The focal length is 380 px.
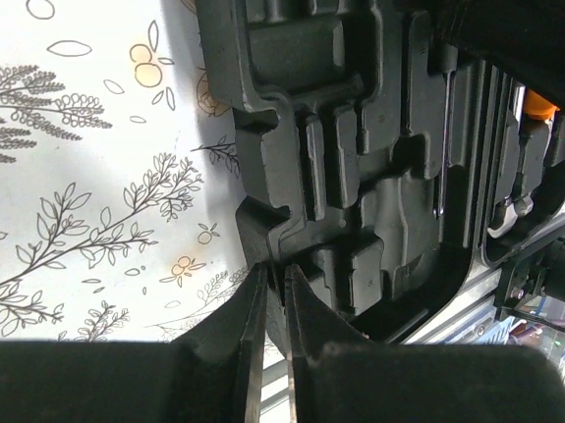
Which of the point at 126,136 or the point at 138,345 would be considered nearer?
the point at 138,345

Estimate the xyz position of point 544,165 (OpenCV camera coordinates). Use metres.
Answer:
(0.202, -0.035, 0.290)

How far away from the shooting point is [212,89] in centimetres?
12.7

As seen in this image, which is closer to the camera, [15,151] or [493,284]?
[15,151]

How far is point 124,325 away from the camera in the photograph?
14.4cm

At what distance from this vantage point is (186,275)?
0.15 m

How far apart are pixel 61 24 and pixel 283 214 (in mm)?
89

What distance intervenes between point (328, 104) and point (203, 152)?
5.1 centimetres

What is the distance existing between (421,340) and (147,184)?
25.7 cm

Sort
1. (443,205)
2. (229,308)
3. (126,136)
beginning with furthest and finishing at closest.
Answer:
(443,205), (126,136), (229,308)

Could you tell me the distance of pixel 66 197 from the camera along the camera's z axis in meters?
0.12

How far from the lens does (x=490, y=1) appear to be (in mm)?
153

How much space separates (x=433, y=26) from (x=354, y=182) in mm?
78

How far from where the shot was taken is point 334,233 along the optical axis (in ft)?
0.58

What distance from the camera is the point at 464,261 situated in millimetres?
236

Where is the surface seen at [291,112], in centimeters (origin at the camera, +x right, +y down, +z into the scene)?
(0.3, -3.2, 12.6)

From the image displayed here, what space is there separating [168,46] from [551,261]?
1.435 ft

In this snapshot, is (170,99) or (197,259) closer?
(170,99)

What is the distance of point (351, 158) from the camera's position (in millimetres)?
157

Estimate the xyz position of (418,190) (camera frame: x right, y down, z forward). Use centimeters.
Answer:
(7.3, -1.1, 20.6)

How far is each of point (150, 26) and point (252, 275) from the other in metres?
0.09

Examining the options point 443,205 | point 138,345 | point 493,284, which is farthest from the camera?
point 493,284

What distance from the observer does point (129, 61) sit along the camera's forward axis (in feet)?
0.40
